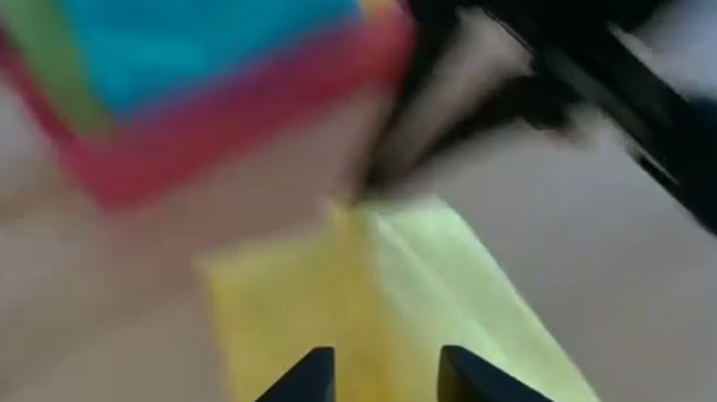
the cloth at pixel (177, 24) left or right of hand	left
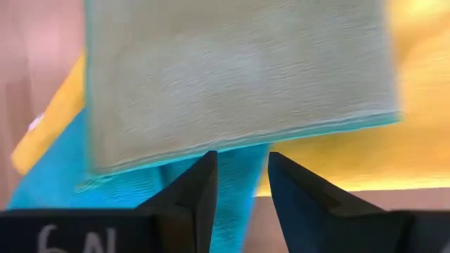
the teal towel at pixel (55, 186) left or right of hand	left
